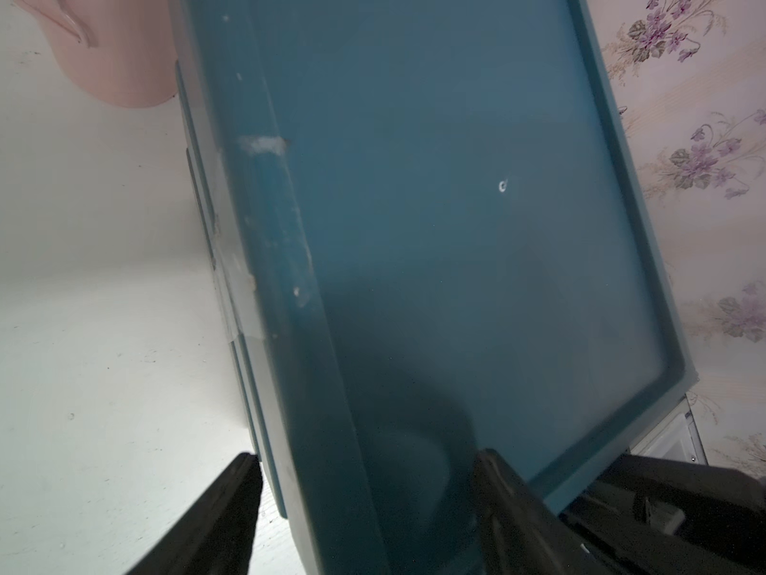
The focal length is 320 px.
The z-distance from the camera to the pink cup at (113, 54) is 0.22 m.
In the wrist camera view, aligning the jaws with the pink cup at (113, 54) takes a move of 0.17 m left and 0.12 m up.
